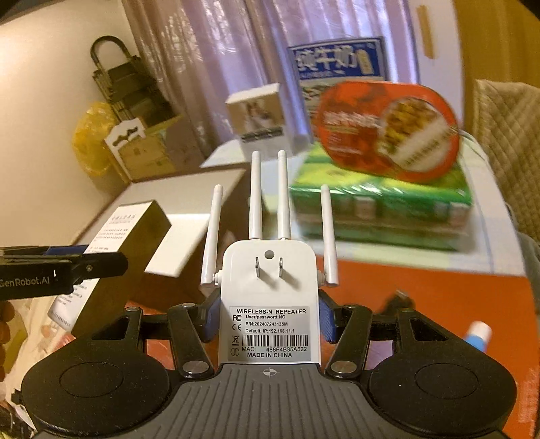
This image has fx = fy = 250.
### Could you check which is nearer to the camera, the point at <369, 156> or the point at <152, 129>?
The point at <369, 156>

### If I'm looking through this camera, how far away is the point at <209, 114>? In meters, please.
Approx. 1.756m

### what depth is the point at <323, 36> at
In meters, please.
Approx. 1.072m

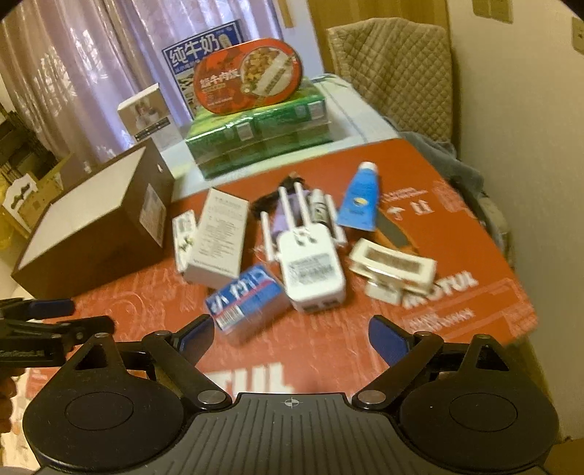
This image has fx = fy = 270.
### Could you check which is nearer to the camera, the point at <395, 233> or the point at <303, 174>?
The point at <395, 233>

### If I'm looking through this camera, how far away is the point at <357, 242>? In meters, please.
Approx. 0.324m

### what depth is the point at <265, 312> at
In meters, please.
Approx. 0.277m

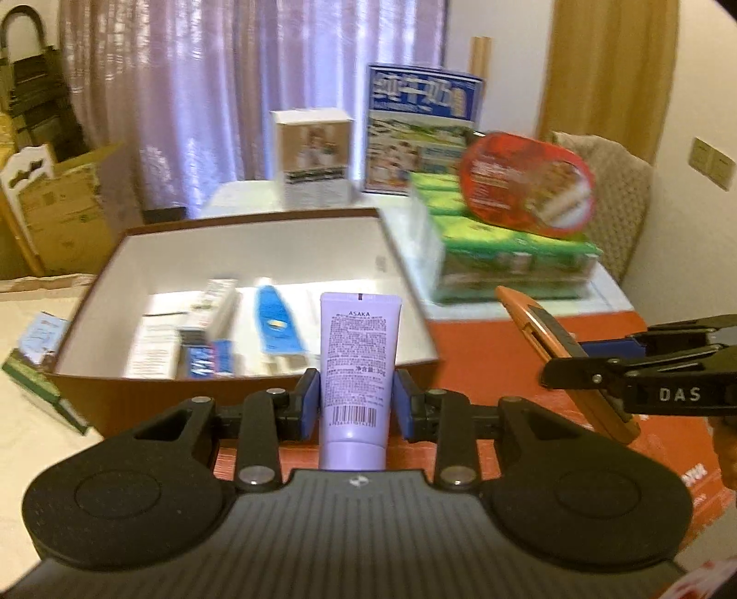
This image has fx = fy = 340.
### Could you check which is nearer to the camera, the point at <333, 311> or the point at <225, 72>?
The point at <333, 311>

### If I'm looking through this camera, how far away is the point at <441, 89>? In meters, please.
Approx. 0.567m

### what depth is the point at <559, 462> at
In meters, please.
Approx. 0.057m

